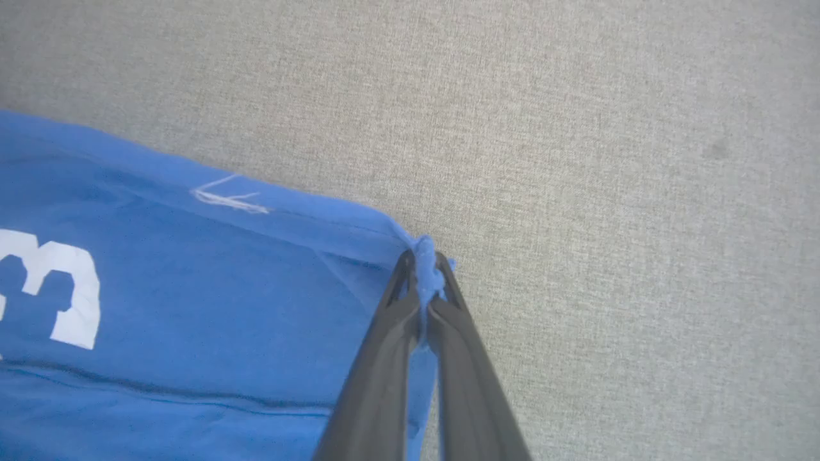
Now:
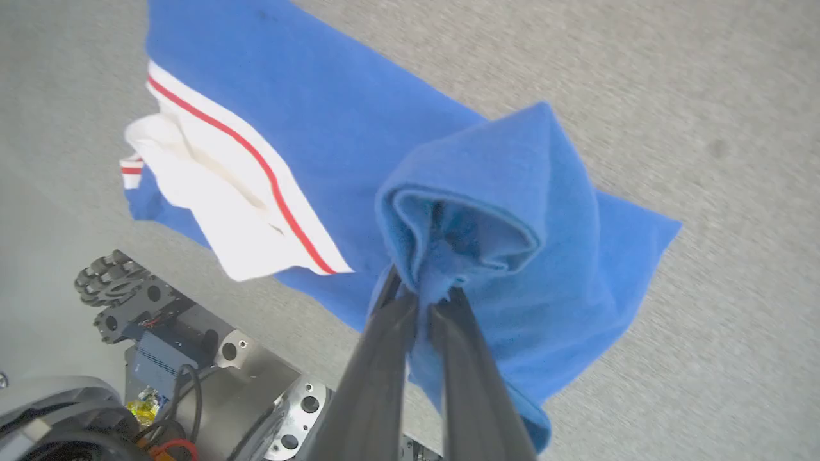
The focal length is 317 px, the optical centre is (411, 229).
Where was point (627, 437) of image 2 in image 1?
out of view
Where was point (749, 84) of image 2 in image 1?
[383, 158]
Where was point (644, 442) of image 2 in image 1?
out of view
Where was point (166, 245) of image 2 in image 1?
out of view
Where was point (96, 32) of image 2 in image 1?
out of view
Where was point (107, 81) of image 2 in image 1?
out of view
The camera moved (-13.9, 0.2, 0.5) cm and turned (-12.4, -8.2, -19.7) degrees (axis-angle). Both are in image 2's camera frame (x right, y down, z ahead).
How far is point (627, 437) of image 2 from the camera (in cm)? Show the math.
Same point in image 1: out of view, so can't triangulate
Depth by eye ≈ 17.5 cm
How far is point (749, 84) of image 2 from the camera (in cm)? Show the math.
Same point in image 1: (383, 158)
Lens distortion: too large to triangulate
Depth by eye ≈ 14.8 cm
